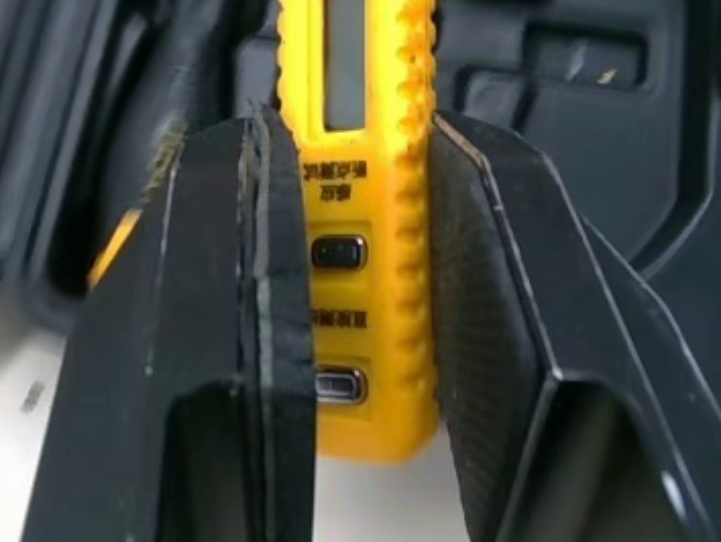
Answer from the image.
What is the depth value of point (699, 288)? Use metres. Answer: about 0.16 m
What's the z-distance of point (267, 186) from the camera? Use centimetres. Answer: about 7 cm
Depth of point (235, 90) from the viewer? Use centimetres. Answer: about 17 cm
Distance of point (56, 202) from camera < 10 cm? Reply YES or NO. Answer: NO
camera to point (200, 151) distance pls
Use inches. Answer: about 3 in
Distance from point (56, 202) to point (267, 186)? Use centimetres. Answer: about 10 cm
